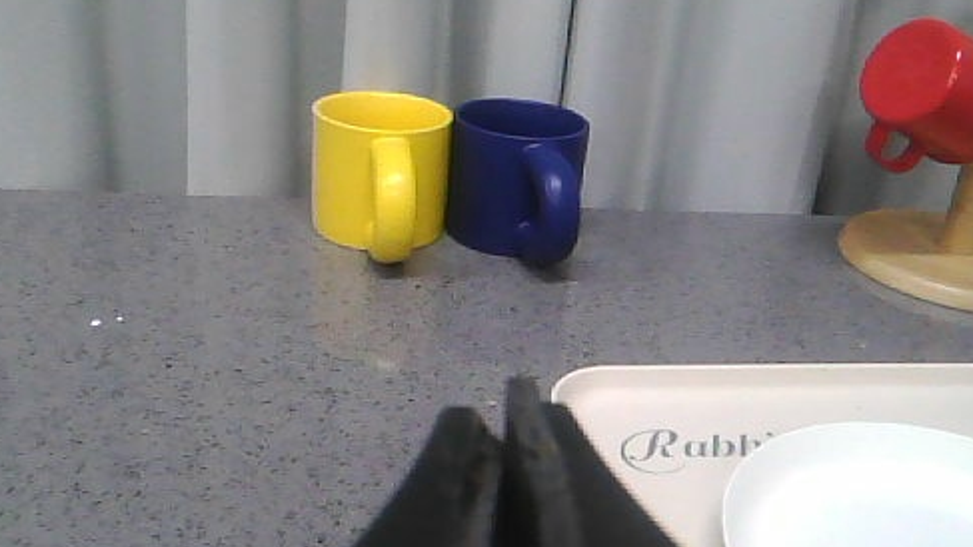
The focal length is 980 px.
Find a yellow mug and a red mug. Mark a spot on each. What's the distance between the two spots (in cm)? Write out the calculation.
Yellow mug: pixel (380, 160), depth ≈ 57.0 cm
Red mug: pixel (940, 86), depth ≈ 55.6 cm
Difference in the image plane ≈ 32.0 cm
Depth difference = 57.0 − 55.6 = 1.4 cm
Straight-line distance = √(difference in the image plane² + depth difference²) = √(32.0² + 1.4²) = 32.0 cm
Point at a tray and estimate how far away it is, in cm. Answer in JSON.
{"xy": [672, 430], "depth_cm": 45.7}
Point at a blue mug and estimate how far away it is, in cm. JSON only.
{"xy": [518, 152], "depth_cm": 59.0}
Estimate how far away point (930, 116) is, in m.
0.56
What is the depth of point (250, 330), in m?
0.51
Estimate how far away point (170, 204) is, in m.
0.65
